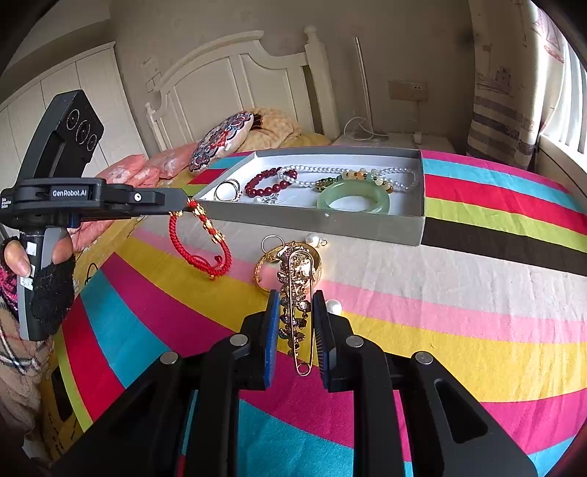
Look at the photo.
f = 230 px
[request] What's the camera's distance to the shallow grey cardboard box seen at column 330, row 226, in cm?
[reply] About 21.4 centimeters.
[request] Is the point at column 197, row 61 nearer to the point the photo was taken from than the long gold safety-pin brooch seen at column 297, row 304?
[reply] No.
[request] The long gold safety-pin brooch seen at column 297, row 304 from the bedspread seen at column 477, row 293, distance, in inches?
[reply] It's about 5.6 inches.
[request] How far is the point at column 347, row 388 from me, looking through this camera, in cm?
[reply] Looks like 6.5 centimeters.
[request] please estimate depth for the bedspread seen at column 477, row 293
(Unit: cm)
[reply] It's about 13.3 centimeters away.
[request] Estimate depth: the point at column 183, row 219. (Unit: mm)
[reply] I'd estimate 328 millimeters.
